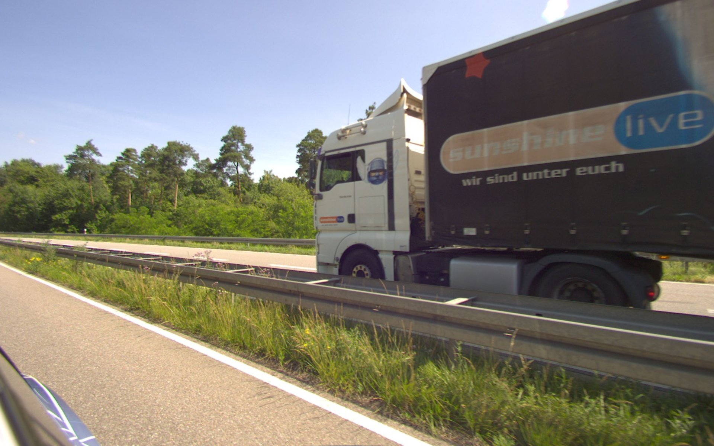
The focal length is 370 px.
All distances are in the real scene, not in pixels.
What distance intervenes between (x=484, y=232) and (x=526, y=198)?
3.40 feet

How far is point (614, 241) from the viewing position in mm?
4360

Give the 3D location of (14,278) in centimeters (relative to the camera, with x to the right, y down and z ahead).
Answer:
(-1065, 173, 1174)

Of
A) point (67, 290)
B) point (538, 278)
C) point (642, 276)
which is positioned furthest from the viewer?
point (67, 290)

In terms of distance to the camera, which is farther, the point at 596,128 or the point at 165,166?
the point at 165,166

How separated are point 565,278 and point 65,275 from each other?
39.3 feet

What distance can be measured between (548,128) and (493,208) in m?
1.23

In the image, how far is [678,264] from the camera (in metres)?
4.56

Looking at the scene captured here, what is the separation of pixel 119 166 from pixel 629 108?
87.8 m

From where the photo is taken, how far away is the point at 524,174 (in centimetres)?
504

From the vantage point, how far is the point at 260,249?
2096 centimetres

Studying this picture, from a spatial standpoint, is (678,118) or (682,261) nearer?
(678,118)

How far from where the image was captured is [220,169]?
5467cm

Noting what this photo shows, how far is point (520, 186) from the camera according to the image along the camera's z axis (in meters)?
5.14

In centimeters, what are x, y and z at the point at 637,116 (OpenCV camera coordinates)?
(324, -116, 420)

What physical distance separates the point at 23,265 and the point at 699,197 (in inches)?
775

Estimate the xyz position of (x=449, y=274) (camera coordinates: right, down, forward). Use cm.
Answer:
(153, 80, 579)

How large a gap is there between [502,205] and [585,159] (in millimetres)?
1178

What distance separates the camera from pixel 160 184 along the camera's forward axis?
71.6m

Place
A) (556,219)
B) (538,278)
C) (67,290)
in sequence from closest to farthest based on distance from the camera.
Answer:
(556,219) < (538,278) < (67,290)

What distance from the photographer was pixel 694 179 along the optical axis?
12.7ft

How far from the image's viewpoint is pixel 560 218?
15.5 feet

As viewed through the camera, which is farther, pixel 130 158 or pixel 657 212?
pixel 130 158
